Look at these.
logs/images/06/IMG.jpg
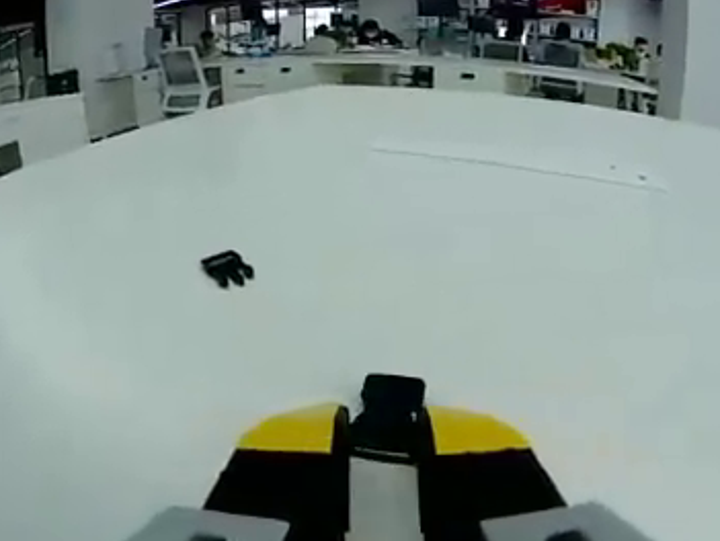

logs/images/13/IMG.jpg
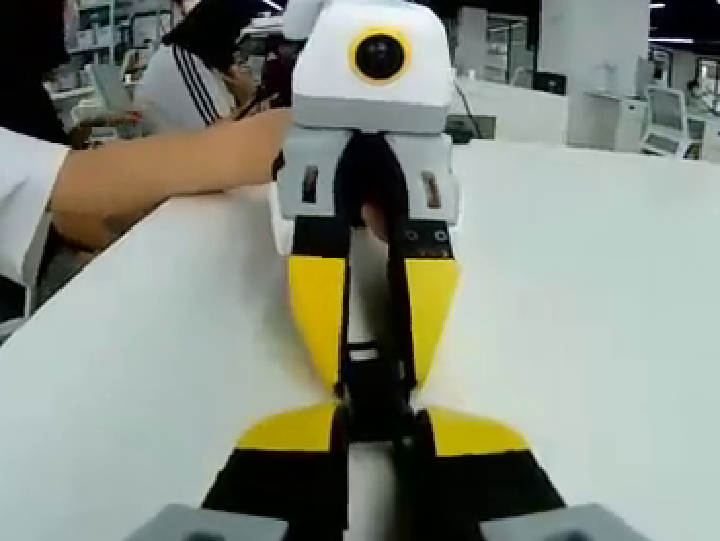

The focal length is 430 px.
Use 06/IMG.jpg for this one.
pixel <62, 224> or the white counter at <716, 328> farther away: pixel <62, 224>
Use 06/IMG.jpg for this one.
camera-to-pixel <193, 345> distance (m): 0.184
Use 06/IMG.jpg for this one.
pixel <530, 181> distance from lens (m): 0.363
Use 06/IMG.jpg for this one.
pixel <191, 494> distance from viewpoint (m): 0.115
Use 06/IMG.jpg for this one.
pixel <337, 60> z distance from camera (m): 2.536
